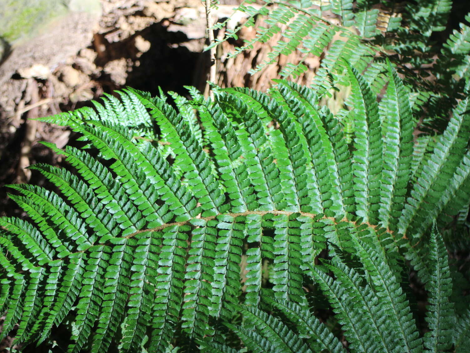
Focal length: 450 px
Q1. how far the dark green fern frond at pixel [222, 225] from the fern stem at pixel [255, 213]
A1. The Euclidean distance from the dark green fern frond at pixel [222, 225] to the fern stem at pixel [255, 213] measures 3.9 centimeters.

